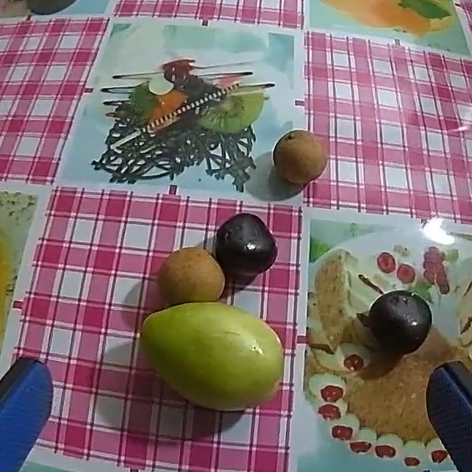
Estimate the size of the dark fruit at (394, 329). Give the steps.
Physical size ≈ 2.5 cm
Edges: (384, 350), (413, 293)
Apparent size = sqrt((413 - 384)^2 + (350 - 293)^2) = 64 px
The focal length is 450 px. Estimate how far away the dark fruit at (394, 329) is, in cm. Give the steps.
Depth = focal length * physical size / apparent size = 450 * 2.5 / 64 = 17.6 cm
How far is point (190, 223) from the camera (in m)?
0.20
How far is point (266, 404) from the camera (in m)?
0.17
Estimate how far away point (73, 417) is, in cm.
16.4
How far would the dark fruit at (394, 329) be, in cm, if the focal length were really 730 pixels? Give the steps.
Depth = focal length * physical size / apparent size = 730 * 2.5 / 64 = 28.5 cm
